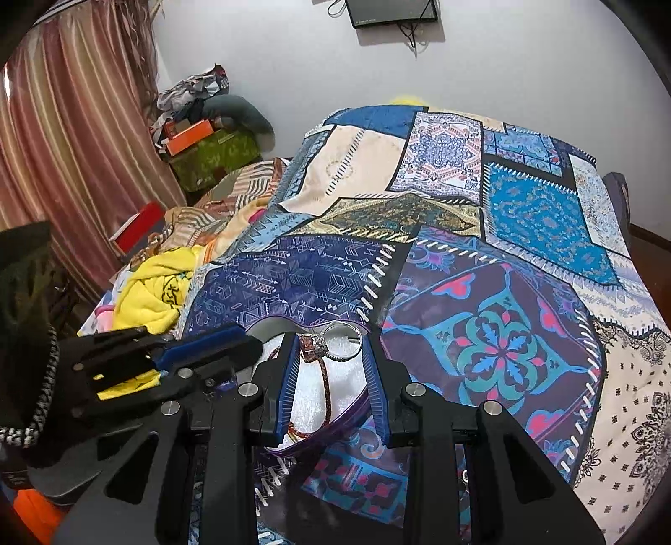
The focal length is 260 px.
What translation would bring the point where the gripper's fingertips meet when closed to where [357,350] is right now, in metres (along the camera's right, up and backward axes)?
(0.019, -0.012, -0.037)

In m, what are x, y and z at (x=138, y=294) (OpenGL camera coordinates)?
(-0.359, -0.032, -0.396)

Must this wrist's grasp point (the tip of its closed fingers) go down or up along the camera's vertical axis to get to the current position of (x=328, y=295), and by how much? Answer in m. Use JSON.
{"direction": "up", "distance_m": 0.021}

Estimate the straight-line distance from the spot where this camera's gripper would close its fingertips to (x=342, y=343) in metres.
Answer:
0.05

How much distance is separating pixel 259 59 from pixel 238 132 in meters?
0.50

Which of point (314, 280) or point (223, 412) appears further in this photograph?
point (314, 280)

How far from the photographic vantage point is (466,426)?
5.9cm

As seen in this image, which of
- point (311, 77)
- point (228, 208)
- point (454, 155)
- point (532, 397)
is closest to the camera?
point (532, 397)

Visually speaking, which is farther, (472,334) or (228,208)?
(228,208)

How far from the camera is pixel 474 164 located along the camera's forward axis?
16.41 inches

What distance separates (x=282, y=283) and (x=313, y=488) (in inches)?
7.01

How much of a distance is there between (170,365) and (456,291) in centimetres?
19.9

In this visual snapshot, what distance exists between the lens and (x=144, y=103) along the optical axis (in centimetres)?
122.1

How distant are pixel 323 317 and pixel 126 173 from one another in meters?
1.81

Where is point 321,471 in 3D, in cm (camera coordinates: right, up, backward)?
(-0.4, -12.5, -13.4)

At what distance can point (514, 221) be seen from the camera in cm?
31.2

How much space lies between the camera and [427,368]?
158mm

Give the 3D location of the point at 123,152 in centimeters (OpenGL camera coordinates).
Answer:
(-134.7, 82.8, -116.1)

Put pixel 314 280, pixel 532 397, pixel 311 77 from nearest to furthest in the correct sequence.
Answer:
1. pixel 532 397
2. pixel 314 280
3. pixel 311 77

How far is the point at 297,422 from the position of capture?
14.3 centimetres

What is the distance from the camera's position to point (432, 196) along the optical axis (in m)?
0.38

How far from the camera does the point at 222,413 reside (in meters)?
0.06

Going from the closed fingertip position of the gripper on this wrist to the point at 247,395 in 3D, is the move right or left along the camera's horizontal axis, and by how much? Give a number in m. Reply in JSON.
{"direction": "left", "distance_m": 0.026}

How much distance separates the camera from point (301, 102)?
1247mm

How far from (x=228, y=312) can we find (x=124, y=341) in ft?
0.40

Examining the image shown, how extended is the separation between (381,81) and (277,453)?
1.42 meters

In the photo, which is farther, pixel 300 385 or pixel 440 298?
pixel 440 298
